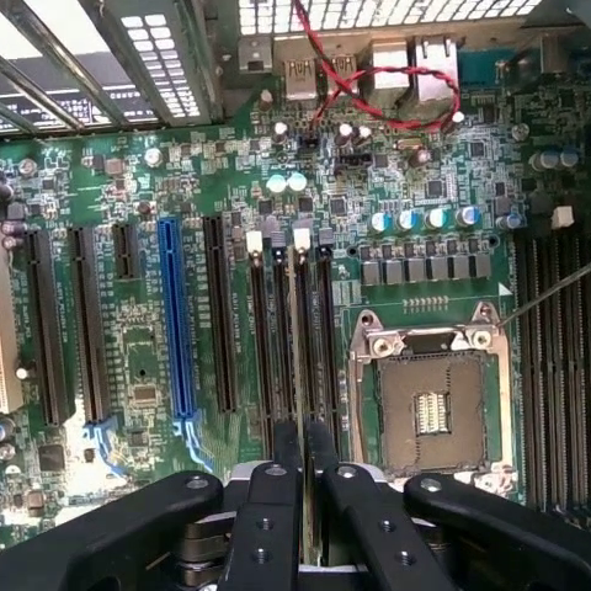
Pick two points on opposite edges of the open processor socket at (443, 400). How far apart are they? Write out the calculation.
Real size ≈ 7.8 cm
Endpoints: (350, 406), (510, 397)
Size in the image = √((510 − 350)² + (406 − 397)²) = 160 px
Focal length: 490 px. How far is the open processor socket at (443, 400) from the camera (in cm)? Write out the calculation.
Distance = focal length × real size / size in the image = 490 × 7.8 / 160 = 23.9 cm
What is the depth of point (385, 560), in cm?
7.4
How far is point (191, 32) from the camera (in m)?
0.14
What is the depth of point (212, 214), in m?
0.23
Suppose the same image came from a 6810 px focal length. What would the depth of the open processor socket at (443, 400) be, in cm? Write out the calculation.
Distance = focal length × real size / size in the image = 6810 × 7.8 / 160 = 332.0 cm
